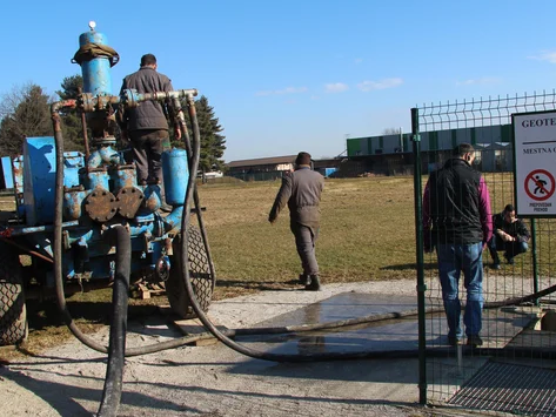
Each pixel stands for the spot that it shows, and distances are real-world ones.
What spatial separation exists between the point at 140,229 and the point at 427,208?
119 inches

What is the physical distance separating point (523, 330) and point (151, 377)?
3525mm

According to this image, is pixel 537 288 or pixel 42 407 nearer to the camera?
pixel 42 407

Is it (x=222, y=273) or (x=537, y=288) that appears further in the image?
(x=222, y=273)

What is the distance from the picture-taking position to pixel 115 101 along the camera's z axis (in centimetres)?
599

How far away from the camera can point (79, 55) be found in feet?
22.1

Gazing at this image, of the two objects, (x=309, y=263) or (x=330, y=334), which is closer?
(x=330, y=334)

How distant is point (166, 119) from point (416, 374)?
3838mm

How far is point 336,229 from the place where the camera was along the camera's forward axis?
665 inches

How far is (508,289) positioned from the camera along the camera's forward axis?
808 cm

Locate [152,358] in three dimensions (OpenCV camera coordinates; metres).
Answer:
(-1.20, 1.45, 5.96)

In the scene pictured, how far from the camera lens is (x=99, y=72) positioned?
676cm

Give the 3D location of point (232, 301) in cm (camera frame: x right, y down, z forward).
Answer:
(-62, 126, 833)

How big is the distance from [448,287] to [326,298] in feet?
9.60

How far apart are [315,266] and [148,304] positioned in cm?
237

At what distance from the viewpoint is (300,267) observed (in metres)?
10.7

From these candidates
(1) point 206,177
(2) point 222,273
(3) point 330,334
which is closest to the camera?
(3) point 330,334

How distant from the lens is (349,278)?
9.53m

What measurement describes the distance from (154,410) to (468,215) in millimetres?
3079

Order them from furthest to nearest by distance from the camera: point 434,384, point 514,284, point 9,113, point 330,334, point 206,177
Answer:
point 206,177
point 9,113
point 514,284
point 330,334
point 434,384

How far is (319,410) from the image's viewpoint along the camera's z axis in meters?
4.40

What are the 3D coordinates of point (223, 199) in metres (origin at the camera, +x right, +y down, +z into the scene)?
(-2.92, -0.51, 33.54)

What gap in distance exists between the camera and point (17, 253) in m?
6.70
